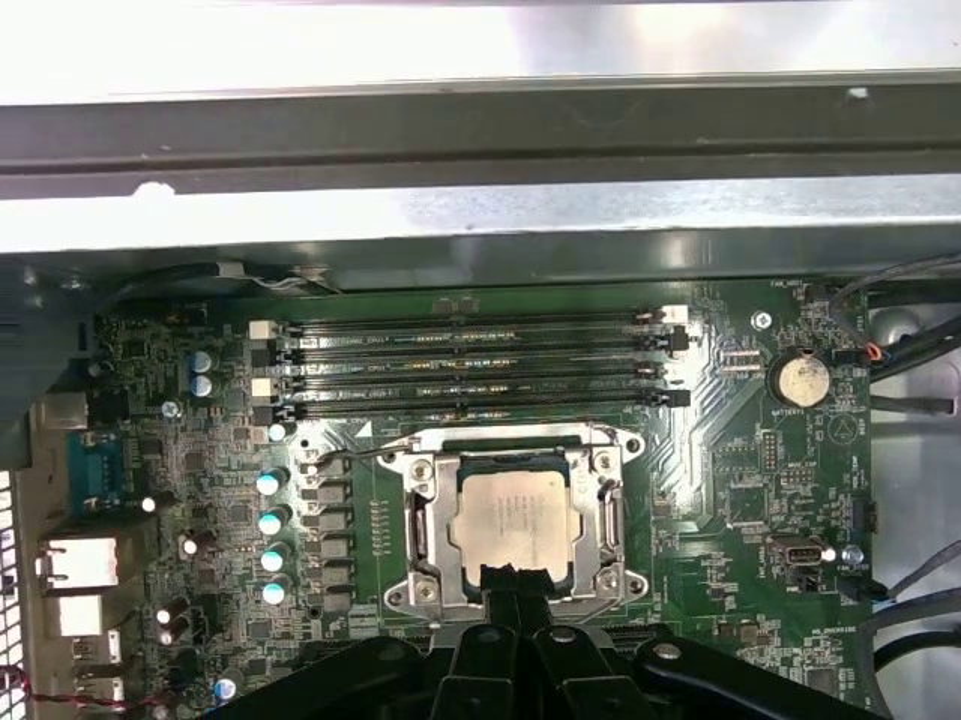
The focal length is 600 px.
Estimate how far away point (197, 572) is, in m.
0.23
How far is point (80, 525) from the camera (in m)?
0.21
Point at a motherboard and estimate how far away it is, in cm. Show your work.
Pixel: (316, 465)
Endpoints: (70, 505), (869, 490)
Span in the image = sqrt((869 - 70)^2 + (505 - 490)^2) = 799 px
Real span ≈ 30.9 cm
Distance = focal length * real span / span in the image = 600 * 30.9 / 799 = 23.2 cm
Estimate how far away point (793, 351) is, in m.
0.23
